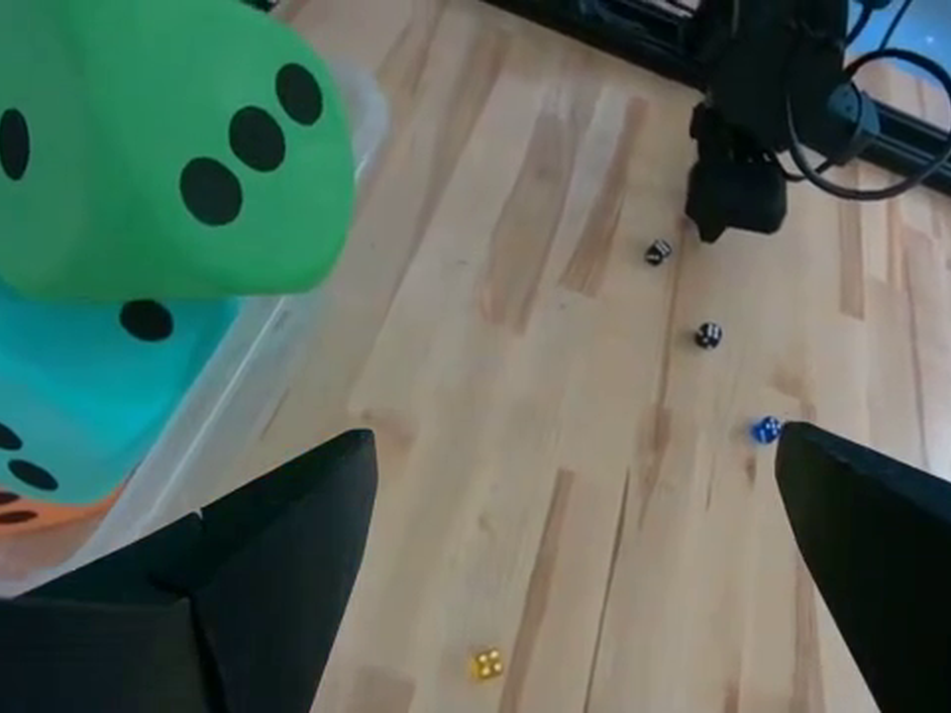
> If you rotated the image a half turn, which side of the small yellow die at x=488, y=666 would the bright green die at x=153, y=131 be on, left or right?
right
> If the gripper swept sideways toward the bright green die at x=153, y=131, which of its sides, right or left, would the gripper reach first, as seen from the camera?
right
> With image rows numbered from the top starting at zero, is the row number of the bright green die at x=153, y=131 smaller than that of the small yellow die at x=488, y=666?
yes
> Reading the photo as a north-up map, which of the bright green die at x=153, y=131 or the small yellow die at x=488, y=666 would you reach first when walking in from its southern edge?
the small yellow die
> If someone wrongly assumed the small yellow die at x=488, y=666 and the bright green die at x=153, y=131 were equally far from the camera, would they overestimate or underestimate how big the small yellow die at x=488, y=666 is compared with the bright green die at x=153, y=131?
underestimate
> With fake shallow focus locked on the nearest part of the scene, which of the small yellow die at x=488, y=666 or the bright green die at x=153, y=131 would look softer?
the small yellow die
